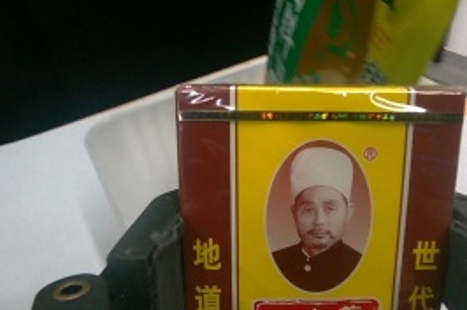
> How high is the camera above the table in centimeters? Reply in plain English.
It's 23.7 centimeters up.
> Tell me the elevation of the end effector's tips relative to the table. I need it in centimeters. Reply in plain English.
I'd estimate 15.3 centimeters.
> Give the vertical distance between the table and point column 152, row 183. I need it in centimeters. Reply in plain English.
Its height is 2.9 centimeters.
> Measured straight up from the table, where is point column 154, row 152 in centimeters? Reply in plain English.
Its height is 5.5 centimeters.
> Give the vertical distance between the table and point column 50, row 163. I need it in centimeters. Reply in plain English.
Its height is 0.0 centimeters.
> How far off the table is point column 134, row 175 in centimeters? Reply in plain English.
Its height is 4.5 centimeters.
